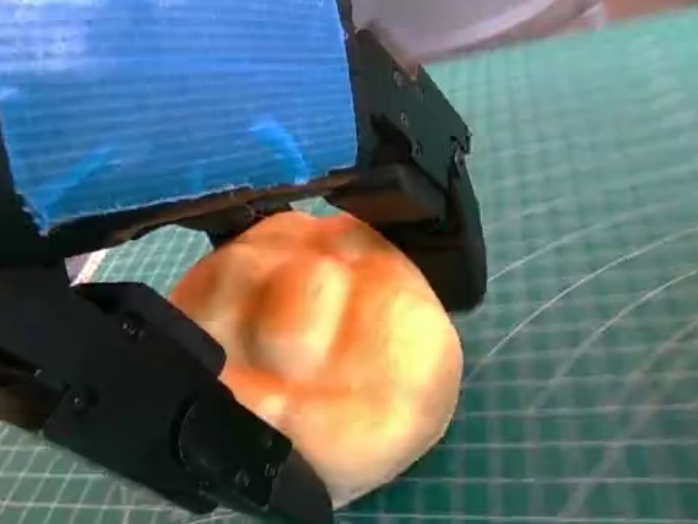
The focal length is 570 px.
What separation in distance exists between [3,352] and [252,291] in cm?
7.0

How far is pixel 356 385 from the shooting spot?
5.12 inches

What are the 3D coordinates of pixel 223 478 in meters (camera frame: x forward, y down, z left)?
(0.091, 0.035, 0.020)

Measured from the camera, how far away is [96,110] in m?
0.060

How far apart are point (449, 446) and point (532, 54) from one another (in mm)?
232

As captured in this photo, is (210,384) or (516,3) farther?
(516,3)

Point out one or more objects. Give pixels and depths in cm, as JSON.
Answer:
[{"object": "round bread roll", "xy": [322, 348], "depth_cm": 13.2}]

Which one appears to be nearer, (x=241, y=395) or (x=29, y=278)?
(x=29, y=278)

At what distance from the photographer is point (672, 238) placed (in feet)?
0.598

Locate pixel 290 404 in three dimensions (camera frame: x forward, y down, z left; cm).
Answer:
(12.7, 3.2, 1.3)

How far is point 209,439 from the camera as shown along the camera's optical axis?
9.0 centimetres

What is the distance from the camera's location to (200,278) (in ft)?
0.458

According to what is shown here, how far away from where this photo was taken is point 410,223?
147 millimetres

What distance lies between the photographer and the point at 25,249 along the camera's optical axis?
0.061 metres

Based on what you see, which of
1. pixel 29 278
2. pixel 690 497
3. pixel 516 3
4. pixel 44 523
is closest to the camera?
pixel 29 278

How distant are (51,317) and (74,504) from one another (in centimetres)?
12.7

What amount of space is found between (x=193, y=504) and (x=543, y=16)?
98.9 centimetres

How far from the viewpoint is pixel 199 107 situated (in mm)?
67
